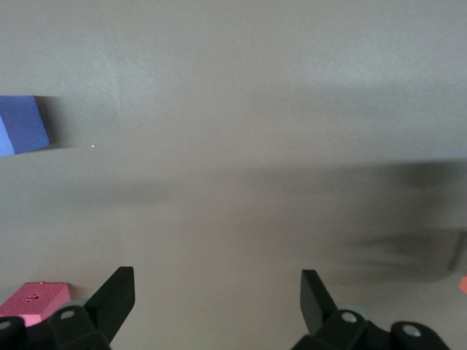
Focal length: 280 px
If a scanner read this picture from top to bottom, which of the purple cube @ (22, 125) or the pinkish-red cube @ (36, 302) would get scanned last? -> The pinkish-red cube
Which half of the frame is the worse place to drop a tool that must not touch the purple cube @ (22, 125), right or left? -> Left
